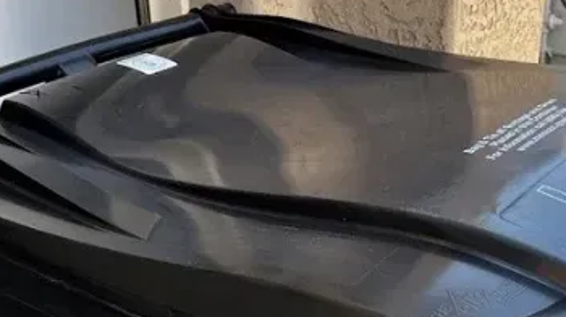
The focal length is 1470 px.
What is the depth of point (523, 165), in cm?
139.7
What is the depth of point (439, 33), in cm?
228.9
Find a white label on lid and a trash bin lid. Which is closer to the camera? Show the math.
White label on lid: at (147, 63), depth ≈ 163.9 cm
Trash bin lid: at (380, 214), depth ≈ 133.0 cm
Compare the depths: 133.0 < 163.9
Closer to the camera: trash bin lid
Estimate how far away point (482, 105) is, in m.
1.546
